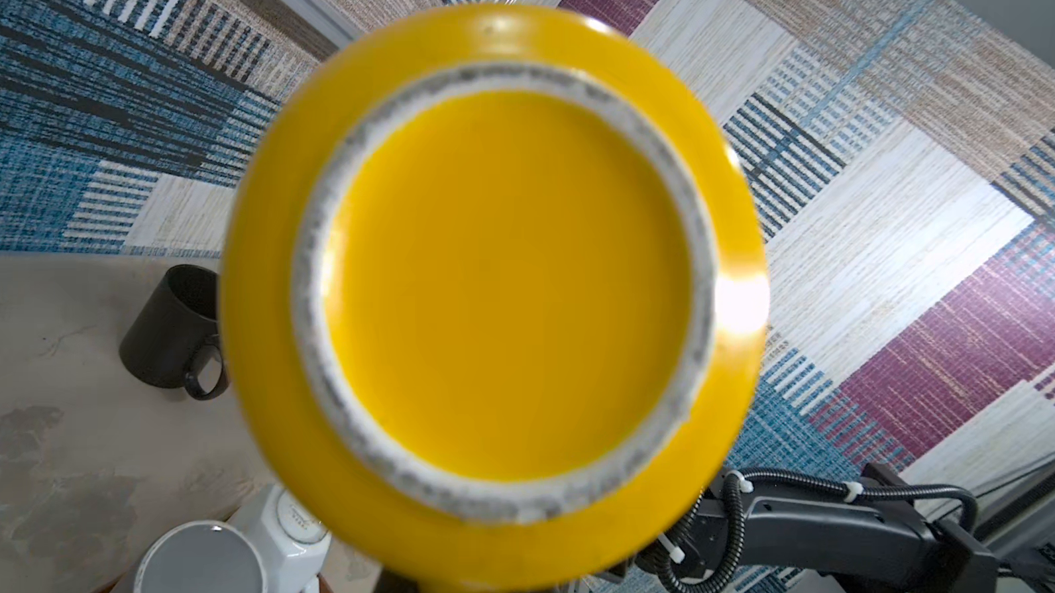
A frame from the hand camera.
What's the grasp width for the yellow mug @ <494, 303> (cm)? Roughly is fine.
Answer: 7
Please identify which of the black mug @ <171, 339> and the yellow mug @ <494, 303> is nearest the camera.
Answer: yellow mug
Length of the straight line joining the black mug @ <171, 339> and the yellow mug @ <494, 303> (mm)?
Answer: 499
